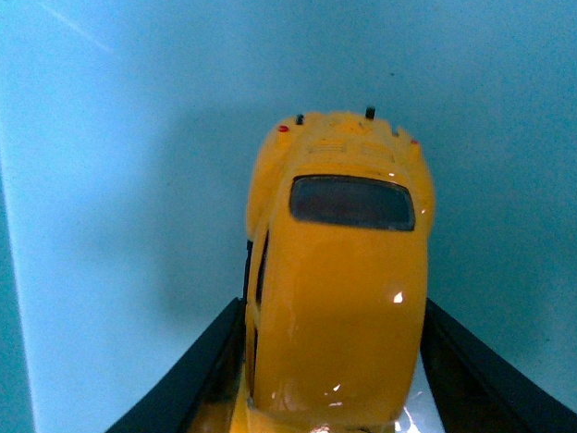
What distance is the yellow beetle toy located at (x=339, y=291) from the camera at? (Unit: meters) -> 0.076
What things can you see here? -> A toy car, two dark gripper fingers, a blue surface
which of the surface at (x=388, y=423) and the surface at (x=546, y=13) does the camera see from farther away -> surface at (x=546, y=13)
Can you tell if the surface at (x=308, y=82) is closer to the camera than the surface at (x=374, y=153)? -> No
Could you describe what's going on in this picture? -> A yellow-orange toy car with a rounded, beetle-like body is seen from above, between two dark gripper fingers. Behind it is a plain, pale blue surface with some soft shadows.
